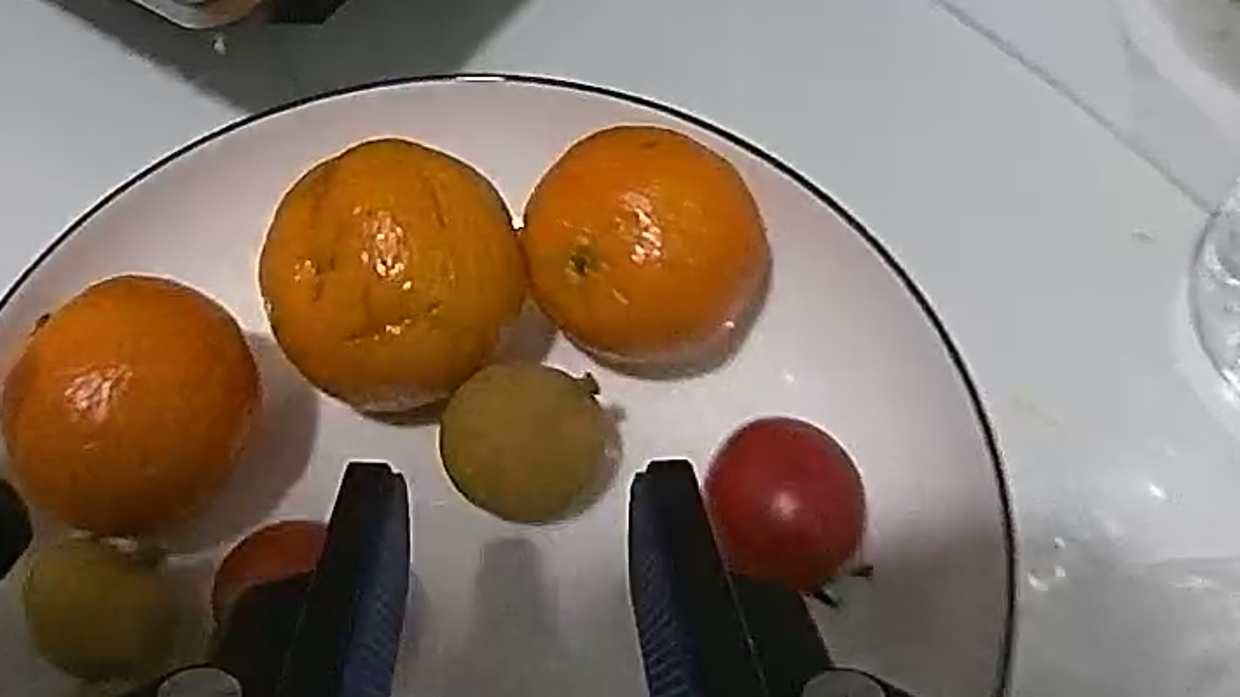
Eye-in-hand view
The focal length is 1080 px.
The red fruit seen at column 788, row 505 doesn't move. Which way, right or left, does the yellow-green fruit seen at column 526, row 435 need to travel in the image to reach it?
right
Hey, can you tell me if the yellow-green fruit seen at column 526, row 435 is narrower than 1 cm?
No.
